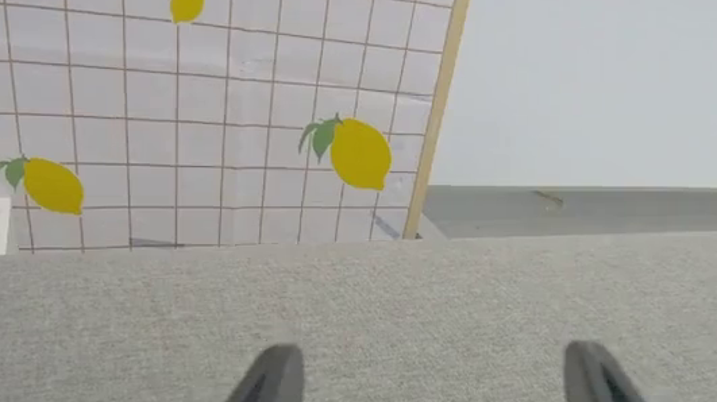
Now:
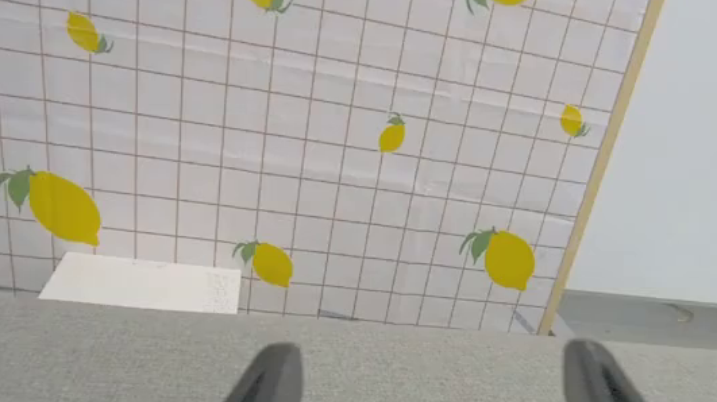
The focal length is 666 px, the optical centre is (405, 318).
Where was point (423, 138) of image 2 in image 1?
[229, 0]
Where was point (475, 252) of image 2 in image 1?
[319, 148]
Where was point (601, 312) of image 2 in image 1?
[469, 207]
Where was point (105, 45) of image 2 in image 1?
out of view
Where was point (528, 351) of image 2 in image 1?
[392, 263]
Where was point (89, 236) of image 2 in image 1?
out of view
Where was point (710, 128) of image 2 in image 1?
out of view
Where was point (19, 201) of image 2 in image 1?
out of view
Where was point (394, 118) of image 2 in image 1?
out of view
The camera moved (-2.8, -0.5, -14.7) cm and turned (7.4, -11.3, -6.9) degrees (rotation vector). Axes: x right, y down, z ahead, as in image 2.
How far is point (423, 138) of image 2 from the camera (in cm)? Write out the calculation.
Same point in image 1: (229, 0)
Lens distortion: small
Corrected for the turn = (229, 0) rotated by (-7.4, 11.3, 6.9) degrees = (401, 97)
Shift in y = 97 - 138 = -41 px
Pixels from centre = 97 - 318 = -221 px
Depth = (focal length * move down - pixels from centre * move ahead) / shift = (666 * (-0.5) - (-221) * (-14.7)) / (-41) = (-333 - 3248.7) / (-41) = -3581.7 / (-41) = 87.4 cm
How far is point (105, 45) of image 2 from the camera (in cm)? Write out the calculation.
Same point in image 1: out of view, so can't triangulate
Depth: about 73.9 cm
